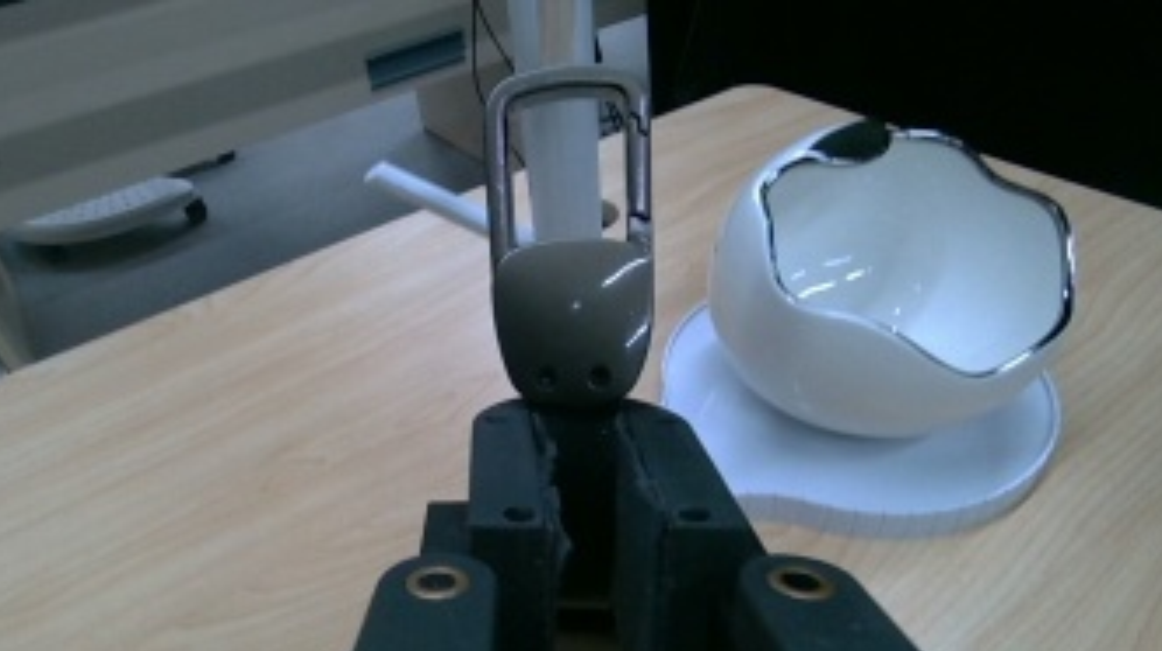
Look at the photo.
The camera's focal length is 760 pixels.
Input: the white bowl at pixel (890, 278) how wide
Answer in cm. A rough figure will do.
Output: 12 cm
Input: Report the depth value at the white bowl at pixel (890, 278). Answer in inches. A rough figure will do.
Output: 14 in
